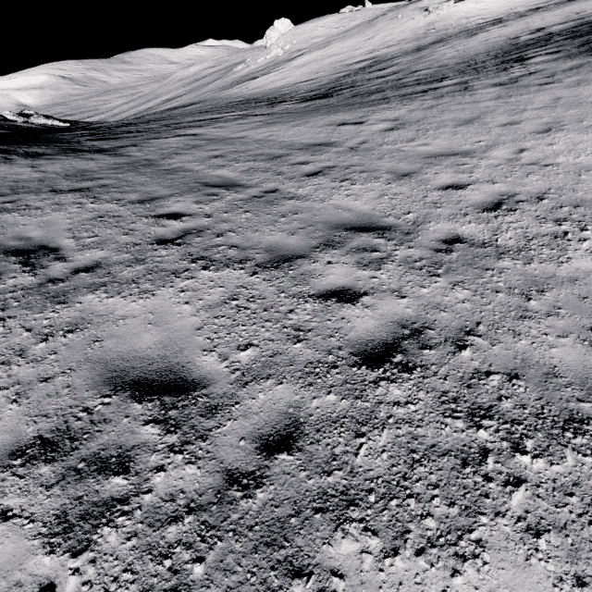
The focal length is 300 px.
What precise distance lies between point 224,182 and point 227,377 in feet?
20.0

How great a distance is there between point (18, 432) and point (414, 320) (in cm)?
411

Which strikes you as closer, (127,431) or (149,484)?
(149,484)

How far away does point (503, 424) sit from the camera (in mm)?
2518

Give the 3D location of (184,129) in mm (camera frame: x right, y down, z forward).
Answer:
(-5604, -8348, 14883)

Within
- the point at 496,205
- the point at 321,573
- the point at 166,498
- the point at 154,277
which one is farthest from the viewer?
the point at 496,205

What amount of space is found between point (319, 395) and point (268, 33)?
212 feet

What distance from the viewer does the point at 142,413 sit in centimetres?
278

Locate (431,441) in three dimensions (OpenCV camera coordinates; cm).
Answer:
(112, 120, 244)

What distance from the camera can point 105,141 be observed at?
45.0 ft

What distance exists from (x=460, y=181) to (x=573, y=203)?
76.5 inches

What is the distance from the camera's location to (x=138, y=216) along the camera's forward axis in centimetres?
604

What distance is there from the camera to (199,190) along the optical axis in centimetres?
716

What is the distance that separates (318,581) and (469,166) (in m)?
7.81

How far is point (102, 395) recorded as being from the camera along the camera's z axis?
9.59 ft

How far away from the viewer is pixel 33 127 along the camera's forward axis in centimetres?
2231

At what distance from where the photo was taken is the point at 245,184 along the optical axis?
24.6 ft

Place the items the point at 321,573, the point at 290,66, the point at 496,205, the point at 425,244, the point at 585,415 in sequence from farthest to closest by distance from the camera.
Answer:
the point at 290,66, the point at 496,205, the point at 425,244, the point at 585,415, the point at 321,573

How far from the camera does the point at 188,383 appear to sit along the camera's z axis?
118 inches

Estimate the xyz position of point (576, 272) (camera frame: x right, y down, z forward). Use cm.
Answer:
(380, -32, 401)

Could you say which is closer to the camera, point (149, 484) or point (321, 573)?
point (321, 573)

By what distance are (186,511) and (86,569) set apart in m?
0.66

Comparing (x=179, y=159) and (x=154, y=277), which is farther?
(x=179, y=159)
